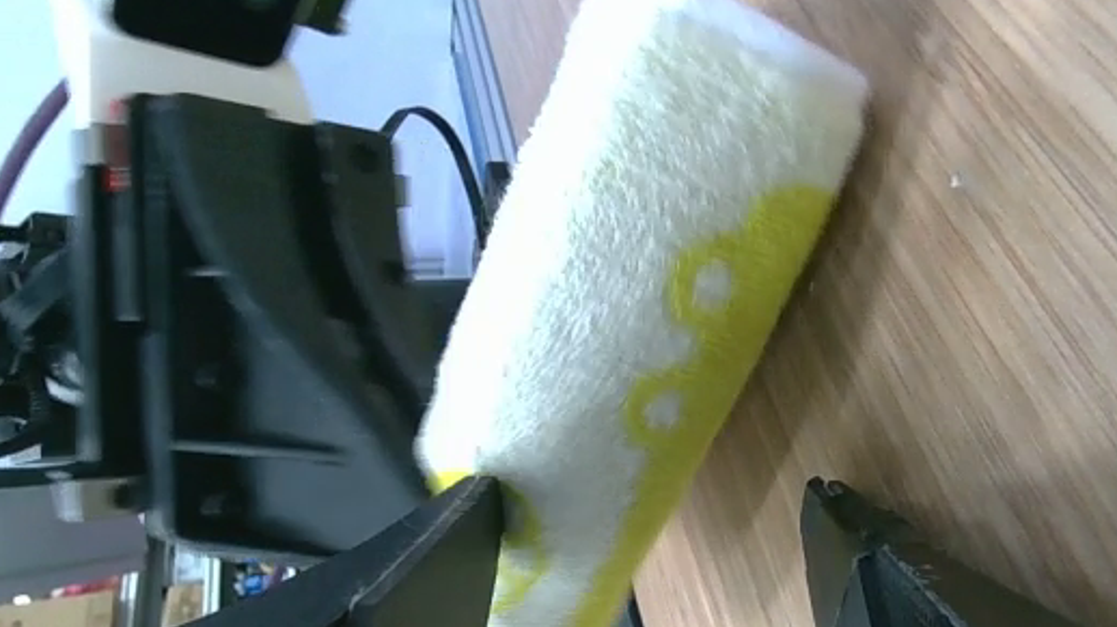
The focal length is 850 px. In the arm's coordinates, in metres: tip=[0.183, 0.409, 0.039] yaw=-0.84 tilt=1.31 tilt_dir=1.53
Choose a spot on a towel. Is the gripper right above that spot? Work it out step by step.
Towel: pixel (688, 149)
Where the gripper would land: (649, 503)
Error right in the picture: about 0.021 m
Error up in the picture: about 0.058 m
Picture right, in the arm's axes = (cos(yaw), sin(yaw)) = (cos(-0.84), sin(-0.84)) = (0.667, -0.745)
Picture up, in the arm's axes = (-sin(yaw), cos(yaw)) = (0.745, 0.667)
Move = error right * picture right + error up * picture up = 0.021 * (0.667, -0.745) + 0.058 * (0.745, 0.667) = (0.057, 0.023) m
New position = tip + move = (0.183, 0.409) + (0.057, 0.023) = (0.240, 0.432) m
Length of the move = sqrt(0.057^2 + 0.023^2) = 0.061 m
Lined up (within 0.02 m)? 0.061 >= 0.02, so no
